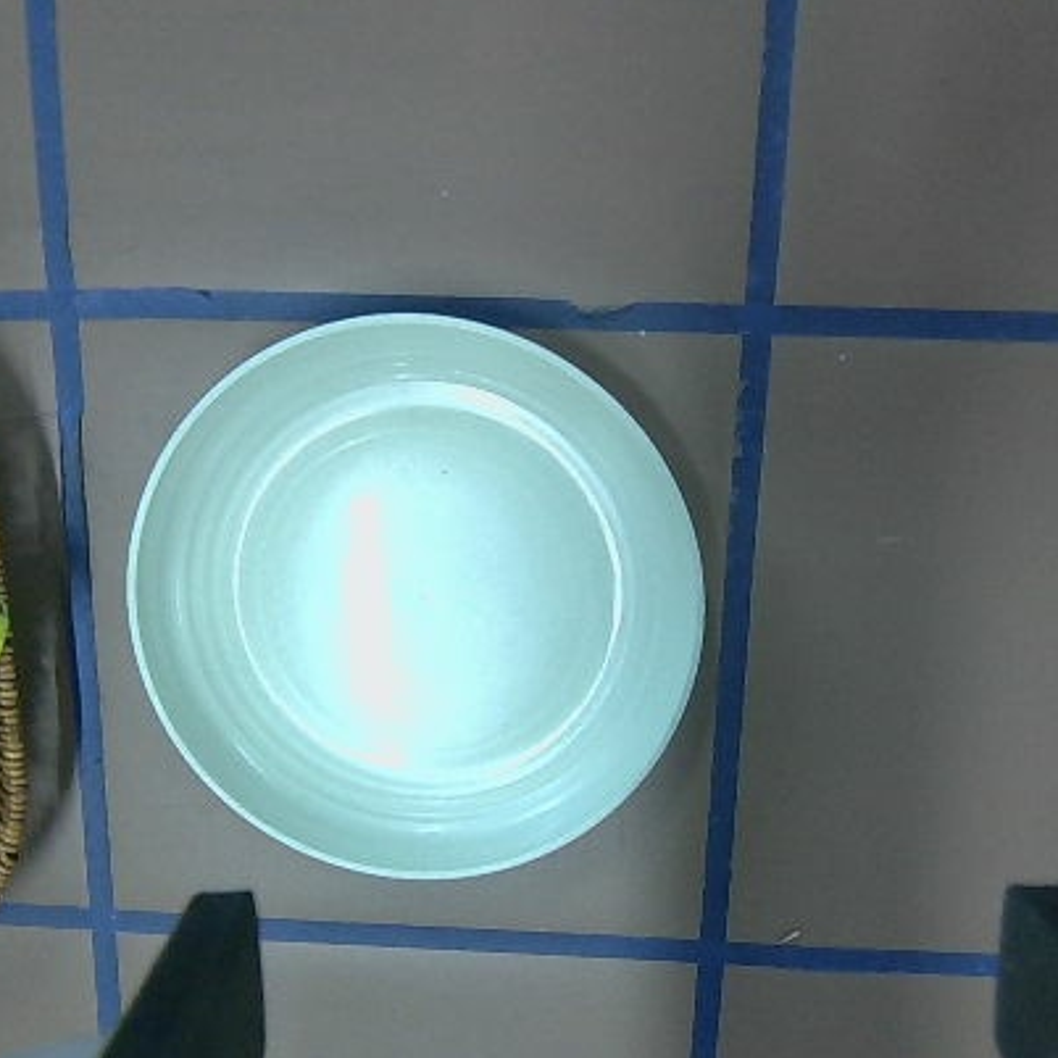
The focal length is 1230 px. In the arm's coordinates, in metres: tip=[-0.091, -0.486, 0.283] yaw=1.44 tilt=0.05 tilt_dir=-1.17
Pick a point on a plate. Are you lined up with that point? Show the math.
Plate: at (417, 596)
Spot straight below the gripper: (623, 549)
Gap right in the picture ≈ -0.073 m
Gap up in the picture ≈ -0.018 m
Picture right, in the arm's axes = (cos(yaw), sin(yaw)) = (cos(1.44), sin(1.44)) = (0.130, 0.991)
Picture up, in the arm's axes = (-sin(yaw), cos(yaw)) = (-0.991, 0.130)
Move = gap right * picture right + gap up * picture up = -0.073 * (0.130, 0.991) + (-0.018) * (-0.991, 0.130) = (0.008, -0.075) m
New position = tip + move = (-0.091, -0.486) + (0.008, -0.075) = (-0.083, -0.561) m
Length of the move = sqrt(0.008^2 + (-0.075)^2) = 0.075 m
Lined up (within 0.02 m)? 0.075 >= 0.02, so no
